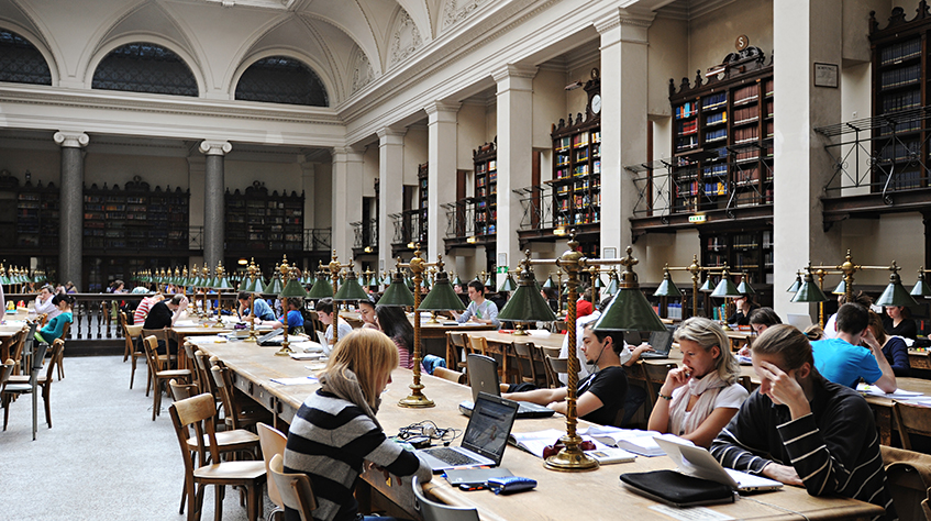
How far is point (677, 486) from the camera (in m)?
2.189
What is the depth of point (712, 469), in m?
2.260
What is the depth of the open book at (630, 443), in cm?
286.9
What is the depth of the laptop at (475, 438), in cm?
267.6
